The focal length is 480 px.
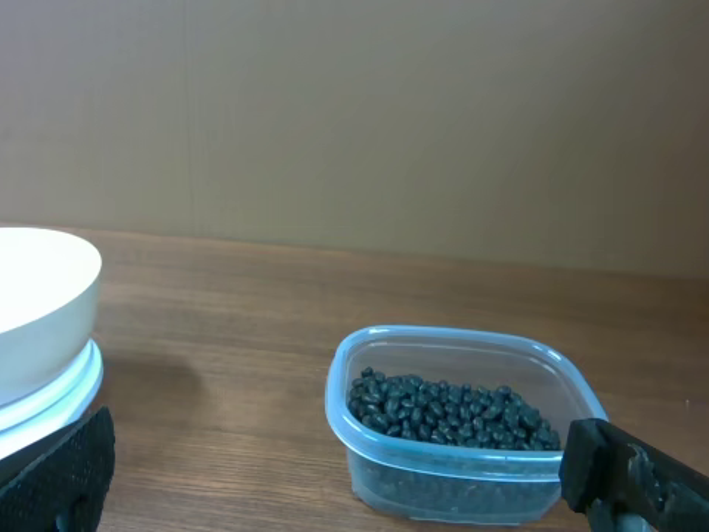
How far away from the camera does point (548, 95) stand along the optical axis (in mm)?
546

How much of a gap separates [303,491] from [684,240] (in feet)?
1.898

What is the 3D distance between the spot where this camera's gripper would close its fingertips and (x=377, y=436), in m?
0.161

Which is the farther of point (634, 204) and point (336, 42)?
point (634, 204)

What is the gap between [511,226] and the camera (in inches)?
24.18

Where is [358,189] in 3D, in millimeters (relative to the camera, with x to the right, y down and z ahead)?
(5, -95, 602)

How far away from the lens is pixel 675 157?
56.9 centimetres

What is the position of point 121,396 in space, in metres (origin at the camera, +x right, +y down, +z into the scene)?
(-0.176, 0.099, 0.357)

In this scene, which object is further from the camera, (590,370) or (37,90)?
(37,90)

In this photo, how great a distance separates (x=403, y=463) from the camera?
0.243 metres

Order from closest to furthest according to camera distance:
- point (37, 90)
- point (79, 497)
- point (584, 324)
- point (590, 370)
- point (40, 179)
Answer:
point (79, 497)
point (590, 370)
point (584, 324)
point (37, 90)
point (40, 179)

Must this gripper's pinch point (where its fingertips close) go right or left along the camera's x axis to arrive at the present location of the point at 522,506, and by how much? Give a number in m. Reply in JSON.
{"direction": "right", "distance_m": 0.096}

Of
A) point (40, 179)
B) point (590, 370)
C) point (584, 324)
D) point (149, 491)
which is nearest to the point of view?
point (149, 491)

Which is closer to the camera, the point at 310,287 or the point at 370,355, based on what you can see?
the point at 370,355

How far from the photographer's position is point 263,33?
53.0cm

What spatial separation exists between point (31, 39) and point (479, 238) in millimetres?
585

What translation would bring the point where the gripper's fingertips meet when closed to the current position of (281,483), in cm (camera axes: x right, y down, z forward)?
(-4.4, 10.3, 20.6)

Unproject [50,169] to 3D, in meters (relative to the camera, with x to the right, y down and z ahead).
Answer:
(-0.390, -0.125, 0.605)

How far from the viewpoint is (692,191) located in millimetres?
586

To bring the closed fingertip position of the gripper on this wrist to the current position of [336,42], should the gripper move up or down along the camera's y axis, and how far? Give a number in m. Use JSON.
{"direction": "up", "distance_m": 0.284}

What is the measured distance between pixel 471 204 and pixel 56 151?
0.528 metres

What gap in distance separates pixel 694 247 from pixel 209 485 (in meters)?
0.638

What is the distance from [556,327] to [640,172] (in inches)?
9.36

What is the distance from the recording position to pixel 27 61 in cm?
55.0

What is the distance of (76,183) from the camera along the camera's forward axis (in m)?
0.612

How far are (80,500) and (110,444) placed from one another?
1.2cm

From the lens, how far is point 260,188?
1.987 feet
